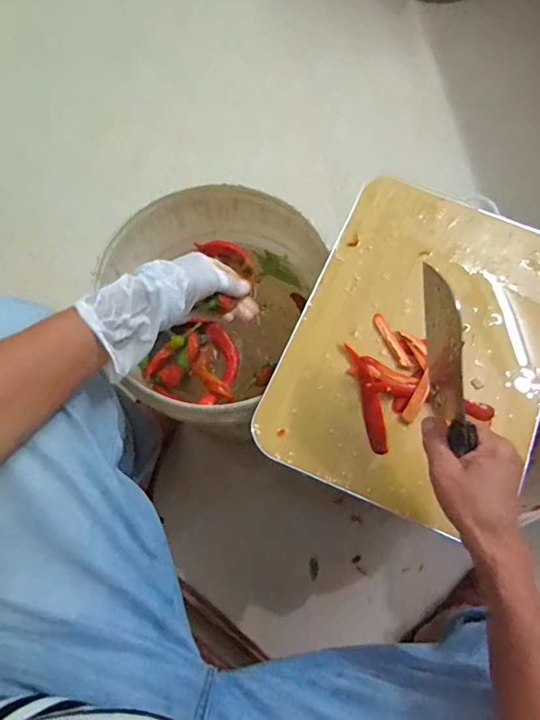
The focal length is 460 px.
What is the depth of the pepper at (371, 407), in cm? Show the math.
Edges: (367, 365), (377, 454)
Real size ~ 9.9 cm
Apparent size = sqrt((377 - 367)**2 + (454 - 365)**2) = 90 px
Depth = focal length * real size / apparent size = 460 * 9.9 / 90 = 50.6 cm
